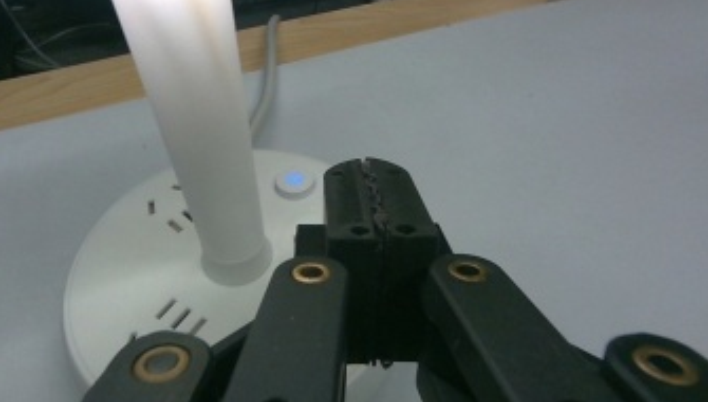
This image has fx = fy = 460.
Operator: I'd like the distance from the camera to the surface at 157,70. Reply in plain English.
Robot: Seen from the camera, the surface at 157,70 lies at a depth of 9.1 cm.
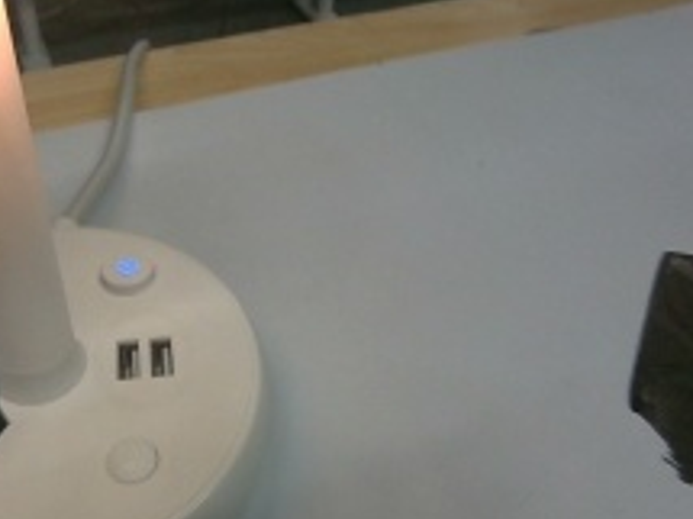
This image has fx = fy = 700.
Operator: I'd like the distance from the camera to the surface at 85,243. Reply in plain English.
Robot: Seen from the camera, the surface at 85,243 lies at a depth of 20.3 cm.
